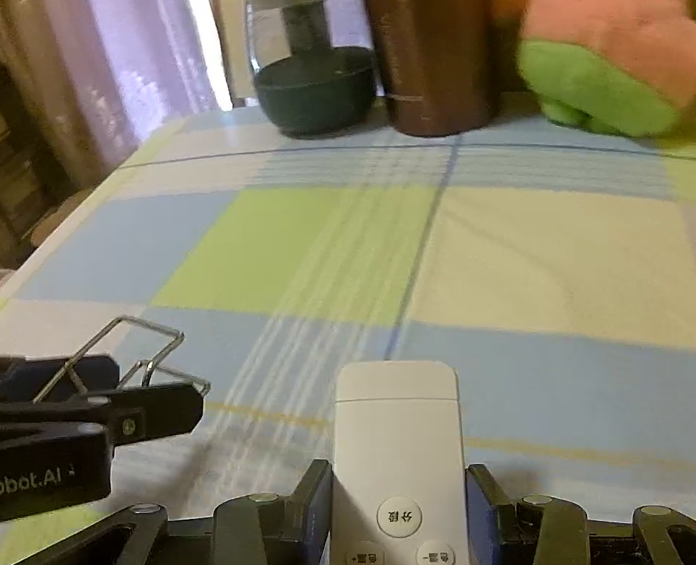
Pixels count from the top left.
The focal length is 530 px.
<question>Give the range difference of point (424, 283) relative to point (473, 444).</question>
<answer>9.2 centimeters</answer>
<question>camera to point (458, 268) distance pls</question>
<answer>31.5 centimeters</answer>
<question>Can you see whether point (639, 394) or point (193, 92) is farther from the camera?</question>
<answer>point (193, 92)</answer>
